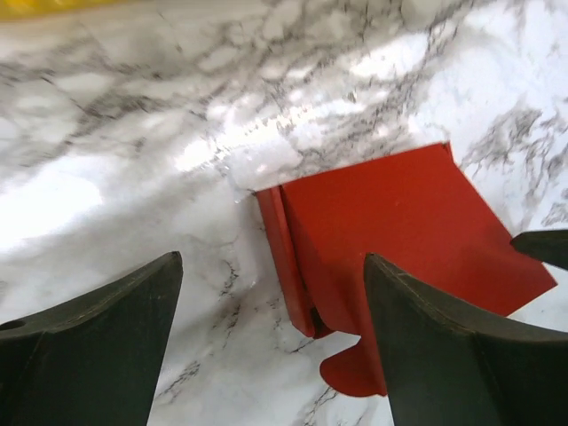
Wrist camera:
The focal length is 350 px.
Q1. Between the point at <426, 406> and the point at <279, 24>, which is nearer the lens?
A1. The point at <426, 406>.

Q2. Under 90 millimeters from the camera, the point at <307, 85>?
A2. No.

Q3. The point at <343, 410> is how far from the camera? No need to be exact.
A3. ~221 millimeters.

